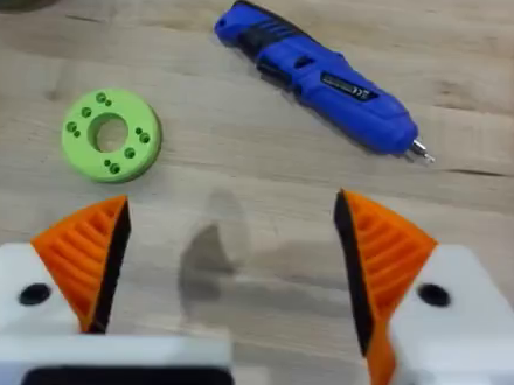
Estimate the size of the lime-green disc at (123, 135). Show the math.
Real span ≈ 9.0 cm
Edges: (62, 135), (160, 135)
Span in the image = 160 − 62 = 98 px
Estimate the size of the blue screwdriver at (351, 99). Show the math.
Real span ≈ 22.3 cm
Edges: (225, 12), (426, 150)
Span in the image = √((426 − 225)² + (150 − 12)²) = 244 px
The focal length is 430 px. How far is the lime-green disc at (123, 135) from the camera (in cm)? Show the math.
Depth = focal length × real span ÷ span in the image = 430 × 9.0 ÷ 98 = 39.5 cm
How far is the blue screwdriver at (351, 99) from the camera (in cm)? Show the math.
Depth = focal length × real span ÷ span in the image = 430 × 22.3 ÷ 244 = 39.3 cm
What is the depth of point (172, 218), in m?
0.394
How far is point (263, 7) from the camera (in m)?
0.426
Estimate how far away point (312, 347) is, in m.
0.370
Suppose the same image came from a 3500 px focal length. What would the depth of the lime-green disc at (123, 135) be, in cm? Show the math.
Depth = focal length × real span ÷ span in the image = 3500 × 9.0 ÷ 98 = 321.4 cm
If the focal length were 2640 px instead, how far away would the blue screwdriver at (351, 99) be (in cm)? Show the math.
Depth = focal length × real span ÷ span in the image = 2640 × 22.3 ÷ 244 = 241.3 cm
